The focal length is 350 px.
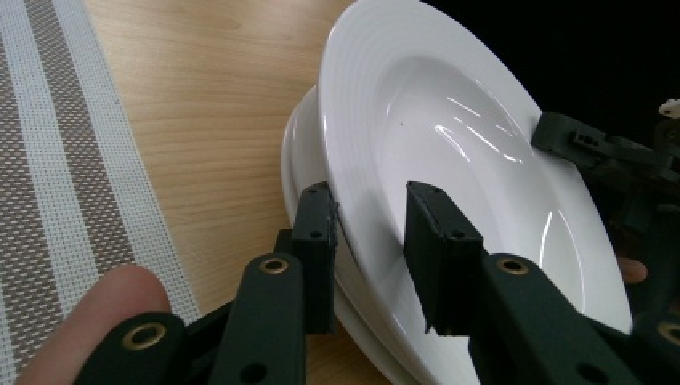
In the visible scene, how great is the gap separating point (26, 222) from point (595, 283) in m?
0.278

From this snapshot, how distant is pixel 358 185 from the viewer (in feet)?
0.325

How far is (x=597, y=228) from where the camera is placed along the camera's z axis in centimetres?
22.8

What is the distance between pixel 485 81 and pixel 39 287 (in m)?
0.232

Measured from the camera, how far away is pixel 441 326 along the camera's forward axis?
7.8cm

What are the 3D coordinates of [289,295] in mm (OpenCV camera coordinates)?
(-8, 18, 60)

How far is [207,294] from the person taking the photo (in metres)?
0.129

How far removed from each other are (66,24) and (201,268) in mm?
144

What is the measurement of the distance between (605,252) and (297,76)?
245mm

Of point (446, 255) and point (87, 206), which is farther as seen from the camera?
point (87, 206)

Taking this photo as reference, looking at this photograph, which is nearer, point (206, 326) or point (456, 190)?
point (206, 326)

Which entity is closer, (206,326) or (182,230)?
(206,326)

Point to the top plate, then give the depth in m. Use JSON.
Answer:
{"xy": [448, 151], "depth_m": 0.204}

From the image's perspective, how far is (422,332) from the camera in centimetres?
9.1

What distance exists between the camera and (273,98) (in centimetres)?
23.1

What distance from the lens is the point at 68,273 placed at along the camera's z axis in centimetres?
10.9

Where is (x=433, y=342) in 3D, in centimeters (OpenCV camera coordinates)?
(2.6, 4.0, 9.3)

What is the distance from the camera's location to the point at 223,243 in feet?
0.478
